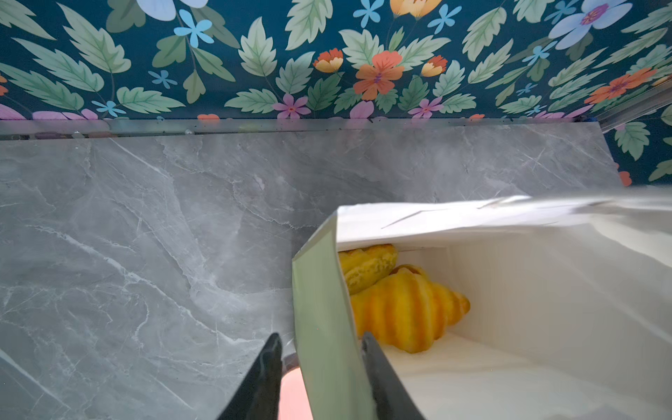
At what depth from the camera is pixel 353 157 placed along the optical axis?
39.1cm

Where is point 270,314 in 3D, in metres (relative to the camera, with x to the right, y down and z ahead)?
(-0.070, 0.128, 0.317)

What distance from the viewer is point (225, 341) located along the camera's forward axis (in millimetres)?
300

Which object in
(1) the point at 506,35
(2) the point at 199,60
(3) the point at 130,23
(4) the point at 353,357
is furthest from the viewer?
(1) the point at 506,35

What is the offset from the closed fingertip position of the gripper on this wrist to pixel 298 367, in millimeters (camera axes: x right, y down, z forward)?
(-31, 138, 211)

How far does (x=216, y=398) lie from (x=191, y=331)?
3.19 inches

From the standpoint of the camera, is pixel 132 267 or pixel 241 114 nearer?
pixel 132 267

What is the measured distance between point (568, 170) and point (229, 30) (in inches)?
25.31

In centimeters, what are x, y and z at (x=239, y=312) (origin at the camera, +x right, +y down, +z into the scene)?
(-10.9, 12.3, 31.0)

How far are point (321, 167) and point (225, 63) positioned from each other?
0.181 metres

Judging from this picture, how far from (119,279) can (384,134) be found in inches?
17.12

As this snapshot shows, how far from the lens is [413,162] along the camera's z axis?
1.343 feet

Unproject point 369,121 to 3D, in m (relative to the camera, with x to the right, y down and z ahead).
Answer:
(0.084, -0.151, 0.419)

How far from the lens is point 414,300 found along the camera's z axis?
21.4 centimetres

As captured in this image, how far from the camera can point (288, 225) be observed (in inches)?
13.66

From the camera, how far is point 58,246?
290 mm

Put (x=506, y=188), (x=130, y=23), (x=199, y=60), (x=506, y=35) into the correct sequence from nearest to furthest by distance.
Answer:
(x=130, y=23), (x=199, y=60), (x=506, y=35), (x=506, y=188)

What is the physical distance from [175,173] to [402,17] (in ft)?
1.137

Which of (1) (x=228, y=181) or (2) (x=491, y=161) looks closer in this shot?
(1) (x=228, y=181)

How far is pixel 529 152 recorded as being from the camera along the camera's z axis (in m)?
0.462

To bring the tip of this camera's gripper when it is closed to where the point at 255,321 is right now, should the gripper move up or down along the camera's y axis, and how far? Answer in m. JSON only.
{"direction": "down", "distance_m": 0.085}

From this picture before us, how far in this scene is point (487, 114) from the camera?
0.477 m

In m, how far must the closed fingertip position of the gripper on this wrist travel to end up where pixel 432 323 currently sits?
0.160

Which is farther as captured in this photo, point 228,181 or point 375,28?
point 228,181

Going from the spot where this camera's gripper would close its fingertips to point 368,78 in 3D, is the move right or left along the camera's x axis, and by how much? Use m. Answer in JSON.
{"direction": "right", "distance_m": 0.068}

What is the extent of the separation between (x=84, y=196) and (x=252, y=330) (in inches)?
10.85

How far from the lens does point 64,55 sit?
0.256 meters
